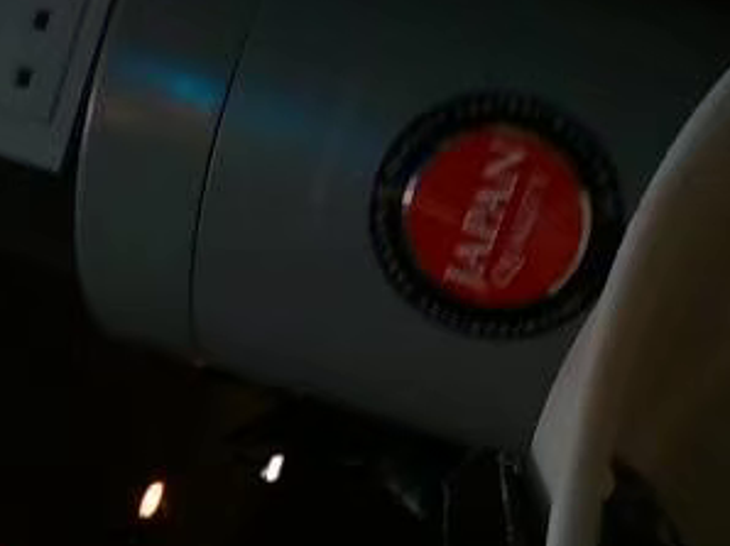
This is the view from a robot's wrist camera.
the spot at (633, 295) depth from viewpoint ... 0.08 metres
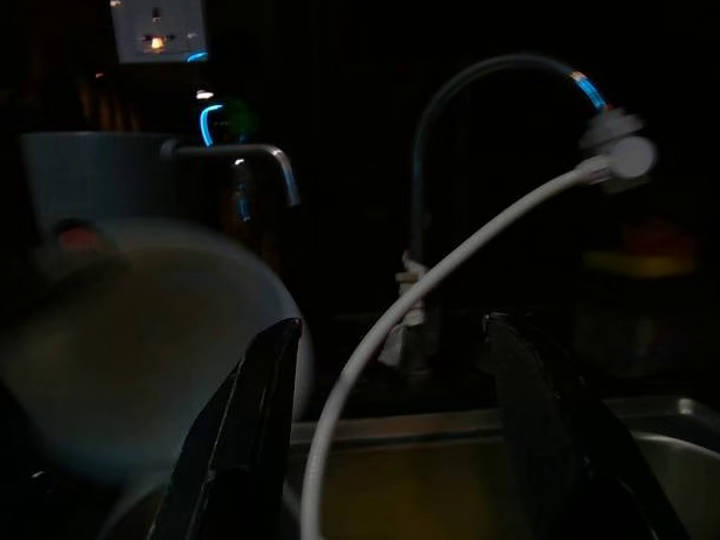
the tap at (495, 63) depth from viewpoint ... 0.38 metres
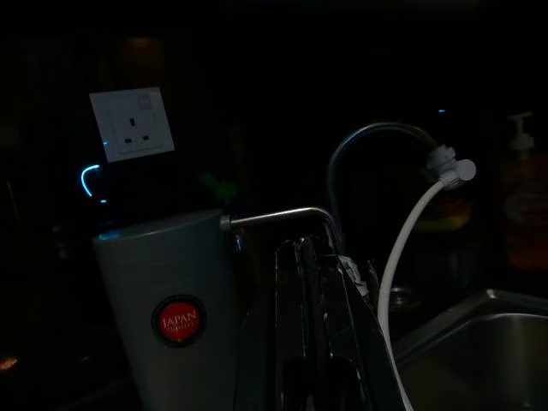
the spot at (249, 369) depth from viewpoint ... 0.06 metres
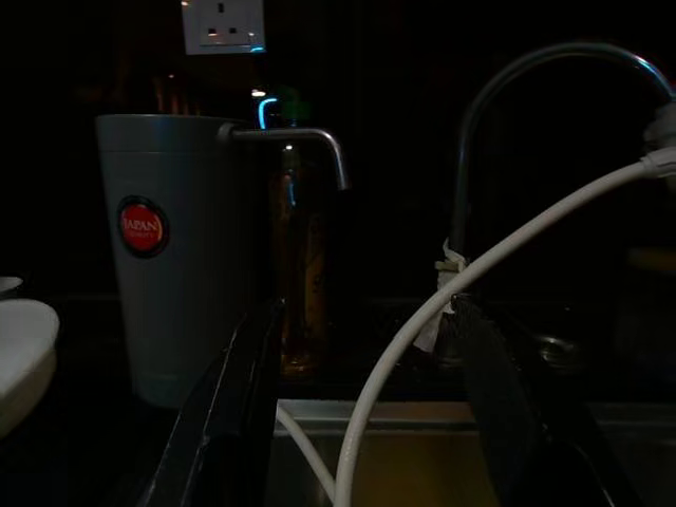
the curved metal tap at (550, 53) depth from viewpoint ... 0.34 metres
